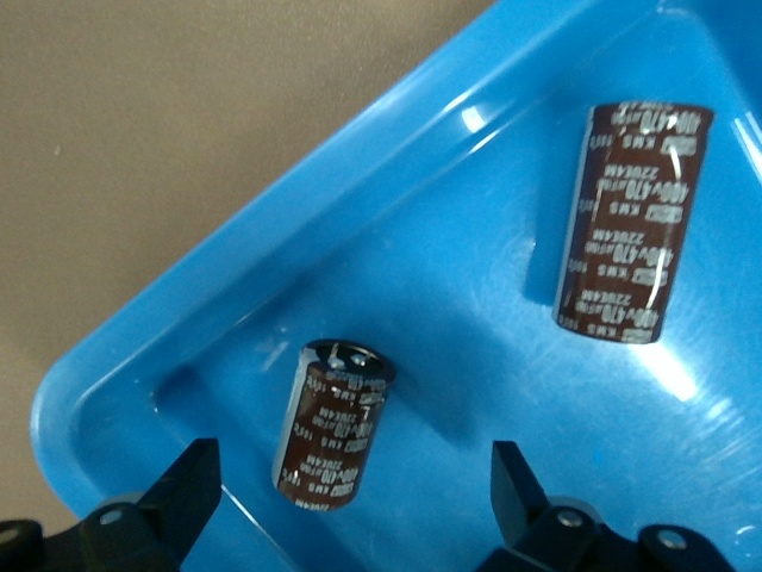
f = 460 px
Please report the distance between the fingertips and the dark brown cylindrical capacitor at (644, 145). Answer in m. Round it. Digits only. 0.13
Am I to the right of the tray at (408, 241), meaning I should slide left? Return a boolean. false
